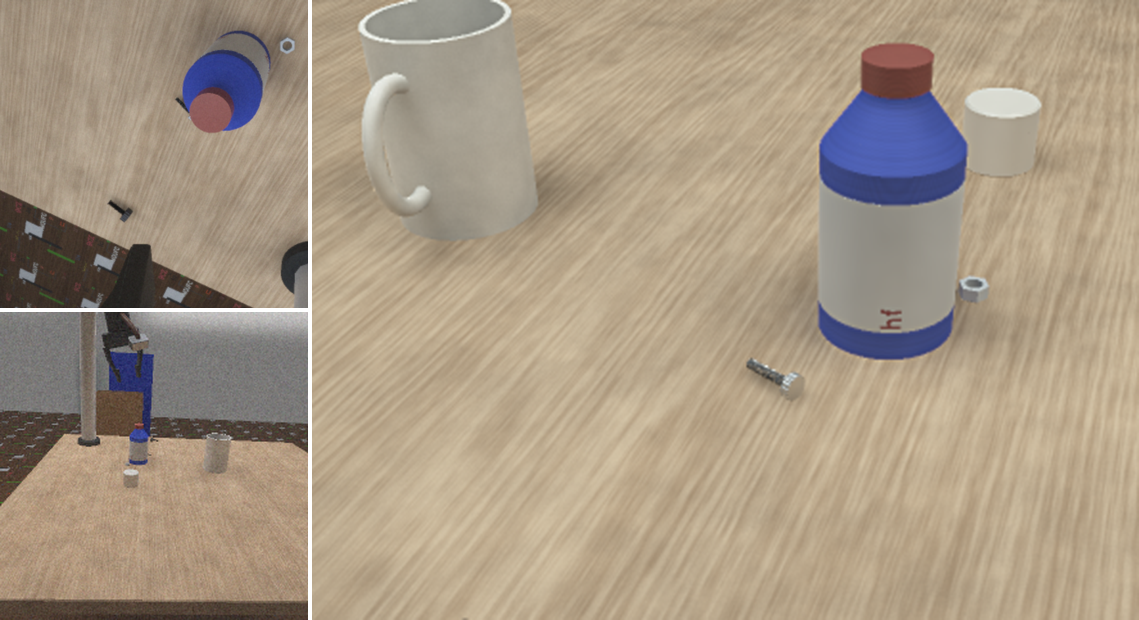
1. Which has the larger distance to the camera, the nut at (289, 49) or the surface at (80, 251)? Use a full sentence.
Of the nut at (289, 49) and the surface at (80, 251), the camera is farther from the surface at (80, 251).
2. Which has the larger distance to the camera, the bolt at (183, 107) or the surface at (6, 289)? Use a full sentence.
Of the bolt at (183, 107) and the surface at (6, 289), the camera is farther from the surface at (6, 289).
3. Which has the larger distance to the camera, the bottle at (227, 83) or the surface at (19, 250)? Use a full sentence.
Of the bottle at (227, 83) and the surface at (19, 250), the camera is farther from the surface at (19, 250).
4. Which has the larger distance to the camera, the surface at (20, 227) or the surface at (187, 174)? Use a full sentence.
Of the surface at (20, 227) and the surface at (187, 174), the camera is farther from the surface at (20, 227).
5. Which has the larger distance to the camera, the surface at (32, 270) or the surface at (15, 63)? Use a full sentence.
Of the surface at (32, 270) and the surface at (15, 63), the camera is farther from the surface at (32, 270).
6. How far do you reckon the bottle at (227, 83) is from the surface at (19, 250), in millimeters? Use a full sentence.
The bottle at (227, 83) and the surface at (19, 250) are 1966 mm apart.
